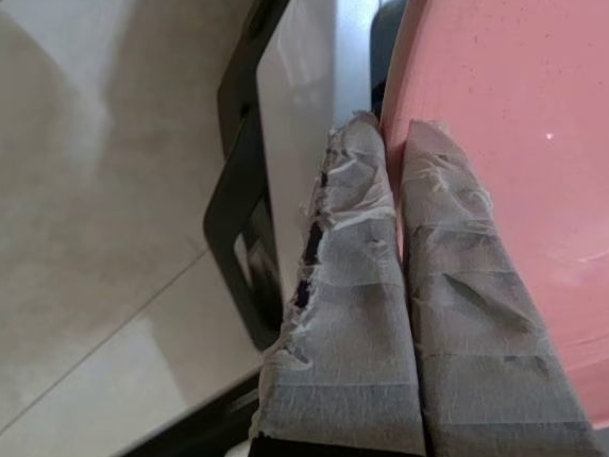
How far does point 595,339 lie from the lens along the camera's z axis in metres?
0.198

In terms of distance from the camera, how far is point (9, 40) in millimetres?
641

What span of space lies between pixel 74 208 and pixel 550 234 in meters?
0.617

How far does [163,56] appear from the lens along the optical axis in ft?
2.260

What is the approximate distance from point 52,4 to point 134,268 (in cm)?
28.6

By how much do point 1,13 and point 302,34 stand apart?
1.043 feet

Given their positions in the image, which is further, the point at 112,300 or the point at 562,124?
the point at 112,300

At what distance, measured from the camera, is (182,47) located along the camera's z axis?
27.21 inches

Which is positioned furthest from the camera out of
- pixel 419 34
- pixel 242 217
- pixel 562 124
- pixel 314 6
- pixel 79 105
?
pixel 79 105

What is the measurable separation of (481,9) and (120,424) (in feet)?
2.592

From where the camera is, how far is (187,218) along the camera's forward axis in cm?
76.3

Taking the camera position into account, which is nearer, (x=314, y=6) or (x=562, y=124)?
(x=562, y=124)

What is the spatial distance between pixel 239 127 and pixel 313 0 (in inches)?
4.43

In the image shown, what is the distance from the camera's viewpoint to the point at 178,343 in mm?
820

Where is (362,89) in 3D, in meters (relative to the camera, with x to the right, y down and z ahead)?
(0.044, -0.102, 0.503)

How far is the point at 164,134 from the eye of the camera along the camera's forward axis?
2.359ft

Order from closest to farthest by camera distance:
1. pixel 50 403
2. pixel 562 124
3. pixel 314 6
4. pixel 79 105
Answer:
pixel 562 124, pixel 314 6, pixel 79 105, pixel 50 403

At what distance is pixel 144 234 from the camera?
75.4 cm

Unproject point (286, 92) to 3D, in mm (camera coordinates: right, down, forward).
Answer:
(-12, -99, 501)

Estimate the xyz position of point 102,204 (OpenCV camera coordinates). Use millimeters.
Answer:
(-209, -26, 727)

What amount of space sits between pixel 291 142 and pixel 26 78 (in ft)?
0.986

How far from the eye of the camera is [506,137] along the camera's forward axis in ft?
0.526

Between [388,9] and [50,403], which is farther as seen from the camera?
[50,403]
